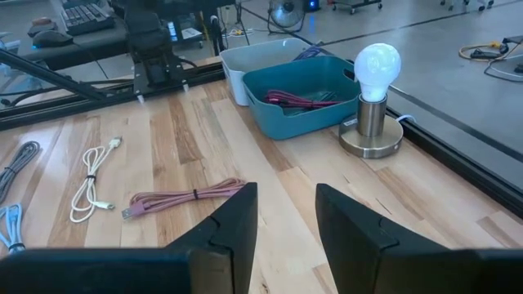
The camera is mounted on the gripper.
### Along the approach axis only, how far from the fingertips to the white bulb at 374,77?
about 260 mm

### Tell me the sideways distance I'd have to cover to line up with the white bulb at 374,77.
right: 135 mm

